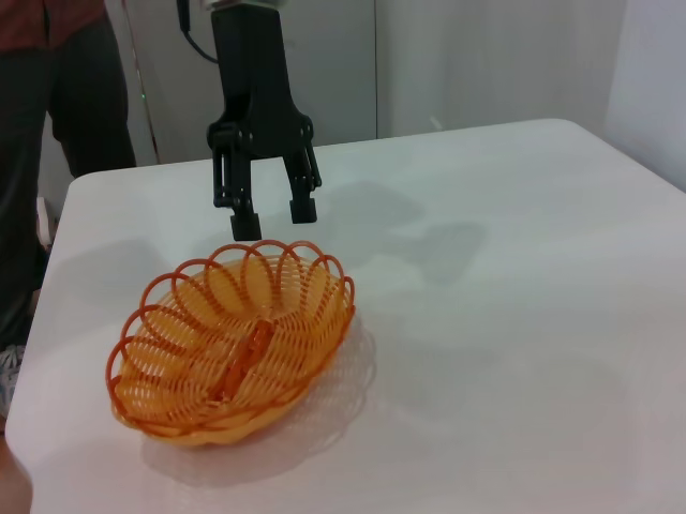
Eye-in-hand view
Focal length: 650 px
**Let me know whether the spot at (549, 241) is farther from the camera than 30 inches.**
No.

**ok so the spot at (600, 224) and the spot at (158, 39), which one is further away from the camera in this shot
Tell me briefly.**
The spot at (158, 39) is farther.

**quick check: the spot at (472, 460) or the spot at (443, 222) closer to cam? Tell me briefly.**
It looks like the spot at (472, 460) is nearer.

